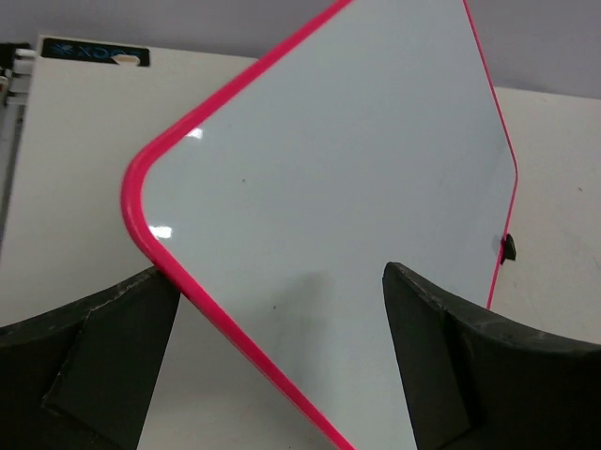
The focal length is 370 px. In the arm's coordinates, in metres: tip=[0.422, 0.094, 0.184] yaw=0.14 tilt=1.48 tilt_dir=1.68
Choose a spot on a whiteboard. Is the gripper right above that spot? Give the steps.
Whiteboard: pixel (355, 154)
Going straight down, the gripper lands at: (270, 288)
Offset right in the picture ≈ 0.047 m
Offset up in the picture ≈ 0.089 m
Picture right, in the arm's axes = (cos(yaw), sin(yaw)) = (cos(0.14), sin(0.14)) = (0.990, 0.140)
Picture up, in the arm's axes = (-sin(yaw), cos(yaw)) = (-0.140, 0.990)
Move = offset right × picture right + offset up × picture up = 0.047 × (0.990, 0.140) + 0.089 × (-0.140, 0.990) = (0.034, 0.095) m
New position = tip + move = (0.422, 0.094) + (0.034, 0.095) = (0.456, 0.189) m
Length of the move = √(0.034² + 0.095²) = 0.101 m
Lined up (within 0.02 m)? 0.101 ≥ 0.02, so no
